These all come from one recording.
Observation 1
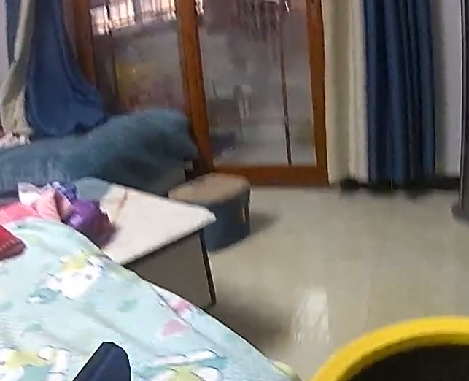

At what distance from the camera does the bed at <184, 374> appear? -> The depth at the bed at <184, 374> is 1.1 feet.
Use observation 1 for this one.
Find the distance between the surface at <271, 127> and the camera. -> The camera sees the surface at <271, 127> at a depth of 8.7 feet.
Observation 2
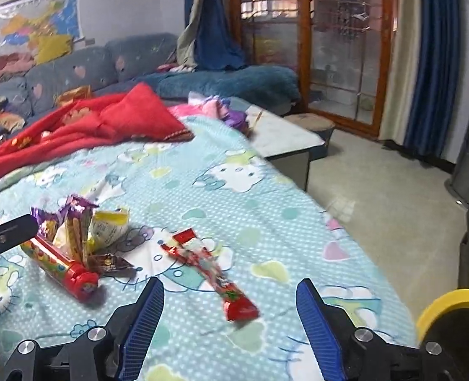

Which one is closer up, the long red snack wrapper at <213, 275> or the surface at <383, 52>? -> Weighing the long red snack wrapper at <213, 275> against the surface at <383, 52> for camera distance, the nearer is the long red snack wrapper at <213, 275>.
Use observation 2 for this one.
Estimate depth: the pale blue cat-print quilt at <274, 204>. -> Measured from the camera, the pale blue cat-print quilt at <274, 204> is 1.0 feet away.
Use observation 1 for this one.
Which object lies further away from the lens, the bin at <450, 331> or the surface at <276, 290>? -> Of the bin at <450, 331> and the surface at <276, 290>, the camera is farther from the surface at <276, 290>.
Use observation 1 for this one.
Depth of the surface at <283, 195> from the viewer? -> Looking through the camera, the surface at <283, 195> is about 7.8 feet away.
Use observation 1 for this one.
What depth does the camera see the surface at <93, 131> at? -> The surface at <93, 131> is at a depth of 7.3 feet.
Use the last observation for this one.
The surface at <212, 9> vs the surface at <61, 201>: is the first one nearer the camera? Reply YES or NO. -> NO.
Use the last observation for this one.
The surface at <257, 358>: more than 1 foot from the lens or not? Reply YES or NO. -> NO.
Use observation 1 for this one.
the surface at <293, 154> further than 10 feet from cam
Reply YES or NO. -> NO.
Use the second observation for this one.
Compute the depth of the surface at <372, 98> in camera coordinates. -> The photo places the surface at <372, 98> at a depth of 6.4 feet.
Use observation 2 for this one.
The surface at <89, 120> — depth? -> The distance from the camera to the surface at <89, 120> is 1.6 feet.
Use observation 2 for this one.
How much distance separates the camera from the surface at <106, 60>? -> Seen from the camera, the surface at <106, 60> lies at a depth of 7.3 feet.
